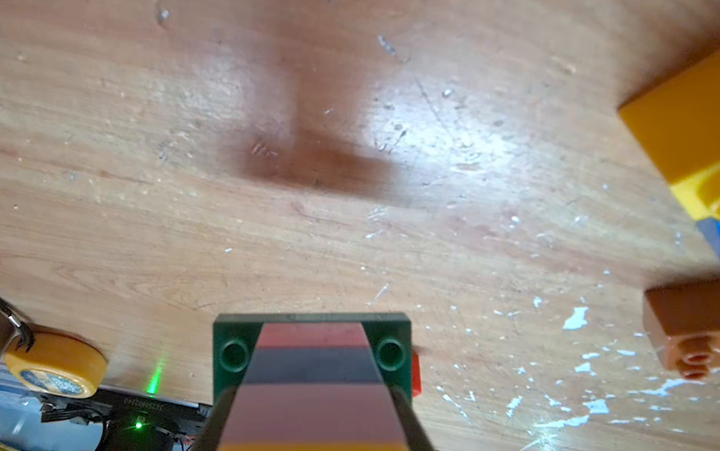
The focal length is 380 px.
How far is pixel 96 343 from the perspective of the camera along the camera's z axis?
0.253 meters

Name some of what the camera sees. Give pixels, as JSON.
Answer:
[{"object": "dark green plate", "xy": [234, 351]}]

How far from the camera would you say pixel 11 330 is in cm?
23.0

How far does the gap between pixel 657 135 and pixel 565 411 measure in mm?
233

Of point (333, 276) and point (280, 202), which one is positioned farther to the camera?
point (333, 276)

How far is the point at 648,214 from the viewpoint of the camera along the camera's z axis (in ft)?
0.481

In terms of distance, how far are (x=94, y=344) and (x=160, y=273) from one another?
0.124 m

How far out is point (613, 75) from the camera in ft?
0.356

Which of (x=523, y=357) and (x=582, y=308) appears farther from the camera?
(x=523, y=357)

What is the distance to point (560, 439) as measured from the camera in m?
0.331

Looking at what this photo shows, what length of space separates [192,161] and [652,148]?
0.135 metres

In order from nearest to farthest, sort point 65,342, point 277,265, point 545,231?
point 545,231, point 277,265, point 65,342

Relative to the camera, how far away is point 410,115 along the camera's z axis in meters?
0.116

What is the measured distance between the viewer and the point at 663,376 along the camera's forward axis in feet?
0.789

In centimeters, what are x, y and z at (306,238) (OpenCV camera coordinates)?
(-2.3, 0.4, 16.1)

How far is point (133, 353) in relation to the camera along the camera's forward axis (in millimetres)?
260

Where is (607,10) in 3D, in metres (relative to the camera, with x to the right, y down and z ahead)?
(0.058, -0.048, 0.096)

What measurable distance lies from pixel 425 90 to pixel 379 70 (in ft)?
0.048
